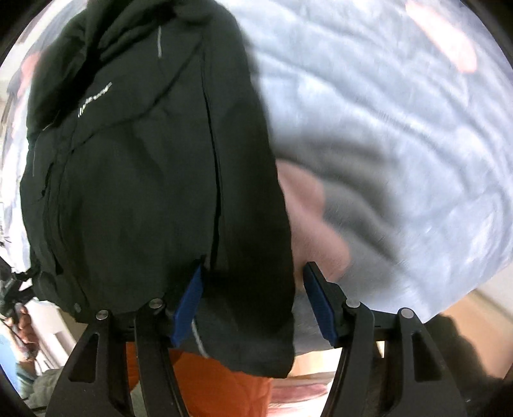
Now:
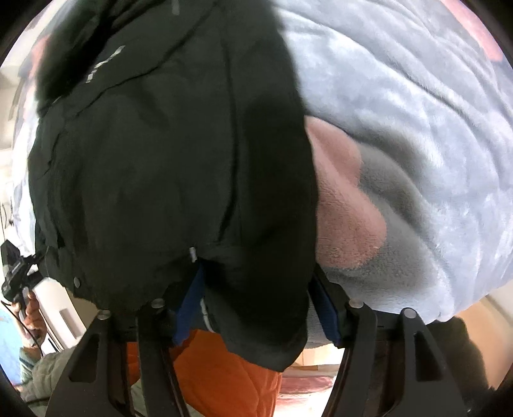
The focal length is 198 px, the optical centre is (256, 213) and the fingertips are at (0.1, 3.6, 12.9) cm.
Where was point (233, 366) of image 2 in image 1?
[224, 377]
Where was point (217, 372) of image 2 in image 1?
[210, 384]
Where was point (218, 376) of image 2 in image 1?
[211, 387]
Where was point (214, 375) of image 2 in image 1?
[207, 387]
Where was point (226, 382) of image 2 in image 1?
[218, 391]
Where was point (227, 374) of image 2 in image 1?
[218, 384]
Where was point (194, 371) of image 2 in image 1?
[189, 385]
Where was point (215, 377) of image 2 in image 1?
[209, 388]
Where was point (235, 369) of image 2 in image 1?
[226, 380]
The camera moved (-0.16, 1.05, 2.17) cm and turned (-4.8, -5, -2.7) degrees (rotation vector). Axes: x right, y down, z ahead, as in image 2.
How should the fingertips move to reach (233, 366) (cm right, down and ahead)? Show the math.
In image 1: (224, 377)
Lens distortion: too large to triangulate
Depth ≈ 22.1 cm
Right of the camera ≈ -3.2 cm
Down from the camera ≈ 22.1 cm
Offset = (right, down, depth) − fingertips = (-3.2, 22.1, 22.1) − (0.1, 3.6, 12.9) = (-3.3, 18.5, 9.2) cm
Between the fingers? no
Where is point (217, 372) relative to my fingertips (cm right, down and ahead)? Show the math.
In image 1: (210, 384)
Lens distortion: too large to triangulate
Depth ≈ 20.5 cm
Right of the camera ≈ -5.4 cm
Down from the camera ≈ 22.1 cm
Offset = (right, down, depth) − fingertips = (-5.4, 22.1, 20.5) − (0.1, 3.6, 12.9) = (-5.5, 18.5, 7.6) cm
Between the fingers? no
